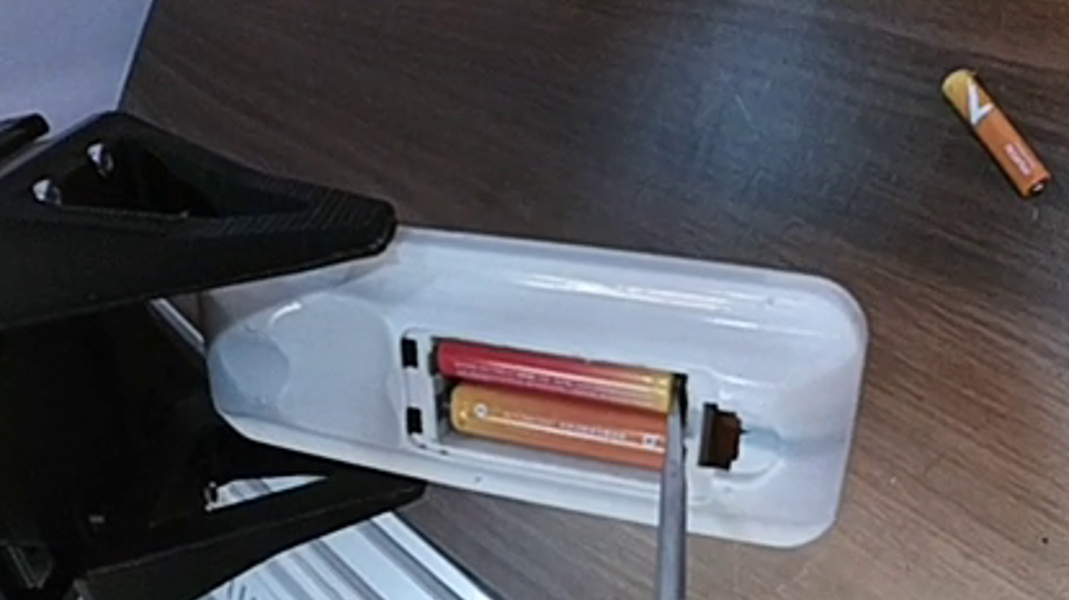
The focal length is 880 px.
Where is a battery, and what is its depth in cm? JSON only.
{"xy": [464, 361], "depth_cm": 14.8}
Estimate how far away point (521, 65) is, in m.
0.34
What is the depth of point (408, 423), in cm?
15.5
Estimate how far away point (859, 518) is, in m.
0.27
